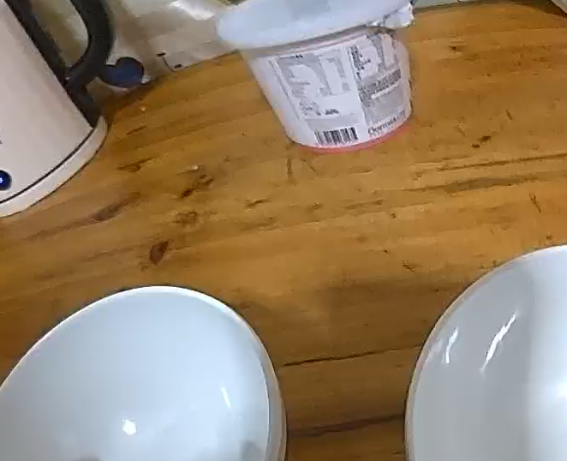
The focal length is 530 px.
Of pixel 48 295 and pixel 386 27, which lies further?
pixel 48 295

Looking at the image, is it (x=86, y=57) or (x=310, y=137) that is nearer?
(x=310, y=137)

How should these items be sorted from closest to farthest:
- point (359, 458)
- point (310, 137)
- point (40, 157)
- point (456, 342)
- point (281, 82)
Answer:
point (456, 342)
point (359, 458)
point (281, 82)
point (310, 137)
point (40, 157)

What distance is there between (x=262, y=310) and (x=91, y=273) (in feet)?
0.432

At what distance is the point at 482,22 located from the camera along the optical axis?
42.6 cm

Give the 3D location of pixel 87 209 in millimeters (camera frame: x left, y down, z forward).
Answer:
(146, -20, 380)

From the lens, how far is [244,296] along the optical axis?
26.0cm

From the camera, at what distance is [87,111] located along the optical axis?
0.449 m

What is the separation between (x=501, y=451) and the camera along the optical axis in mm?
129

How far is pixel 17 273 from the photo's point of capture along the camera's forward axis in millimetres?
351

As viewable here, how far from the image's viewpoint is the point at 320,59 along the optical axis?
10.91 inches

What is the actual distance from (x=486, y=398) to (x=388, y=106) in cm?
21.3

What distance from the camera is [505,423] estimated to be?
0.134 m

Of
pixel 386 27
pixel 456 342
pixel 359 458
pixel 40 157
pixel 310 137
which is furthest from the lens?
pixel 40 157

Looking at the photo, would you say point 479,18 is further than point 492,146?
Yes

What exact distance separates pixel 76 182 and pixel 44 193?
0.032 metres

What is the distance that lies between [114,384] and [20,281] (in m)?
0.216

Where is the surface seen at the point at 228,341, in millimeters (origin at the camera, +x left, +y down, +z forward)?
(16, 32, 150)

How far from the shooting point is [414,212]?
0.268 metres

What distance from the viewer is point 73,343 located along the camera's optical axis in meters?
0.170

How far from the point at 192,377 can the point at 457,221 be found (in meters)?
0.158

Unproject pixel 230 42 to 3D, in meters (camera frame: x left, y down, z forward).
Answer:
(0.027, -0.109, 0.289)

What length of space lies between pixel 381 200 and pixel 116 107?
344mm
